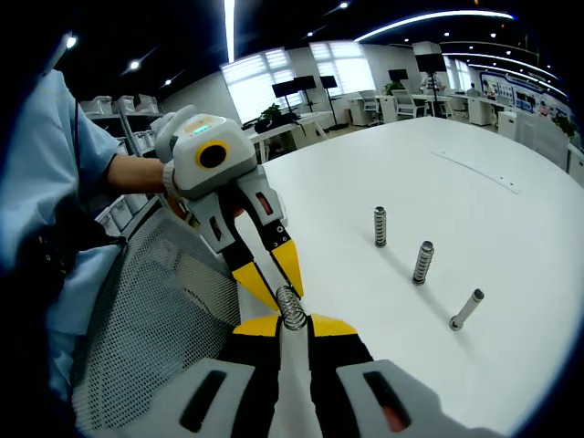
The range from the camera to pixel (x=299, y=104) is 3.92 m.
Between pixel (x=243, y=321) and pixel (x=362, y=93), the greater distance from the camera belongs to pixel (x=362, y=93).
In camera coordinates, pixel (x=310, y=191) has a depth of 0.44 m.
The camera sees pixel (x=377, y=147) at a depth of 0.56 m.
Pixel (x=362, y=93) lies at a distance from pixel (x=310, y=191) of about 4.25 m.
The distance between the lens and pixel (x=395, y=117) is 2.82 m.
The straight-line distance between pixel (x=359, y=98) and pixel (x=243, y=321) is 4.91 m.
